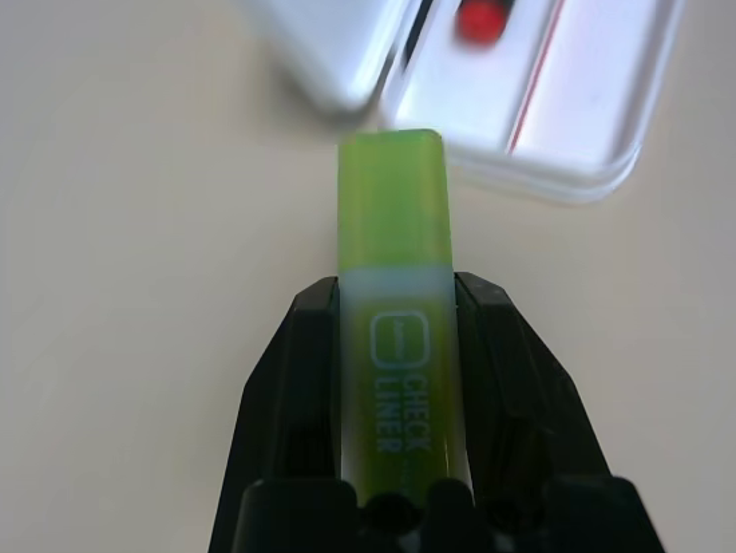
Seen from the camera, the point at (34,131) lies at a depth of 9 inches.
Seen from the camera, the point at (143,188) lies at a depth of 8 inches.
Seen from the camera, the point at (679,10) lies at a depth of 7 inches.
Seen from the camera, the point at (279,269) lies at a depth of 7 inches.
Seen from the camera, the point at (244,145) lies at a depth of 8 inches.
